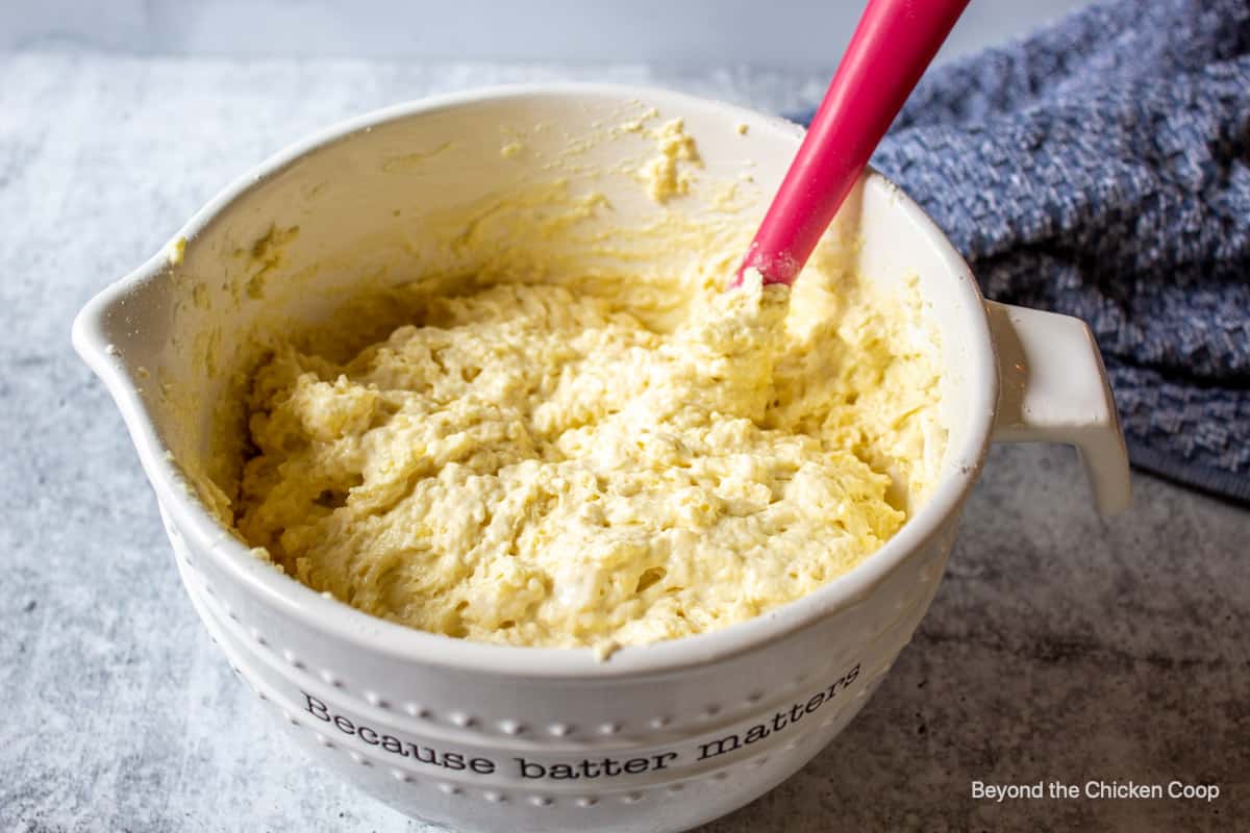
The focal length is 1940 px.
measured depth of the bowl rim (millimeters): 428
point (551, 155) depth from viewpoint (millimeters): 584
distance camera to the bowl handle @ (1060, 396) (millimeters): 499
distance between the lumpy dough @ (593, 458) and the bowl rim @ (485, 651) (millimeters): 114
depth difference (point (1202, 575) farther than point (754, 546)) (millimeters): 131
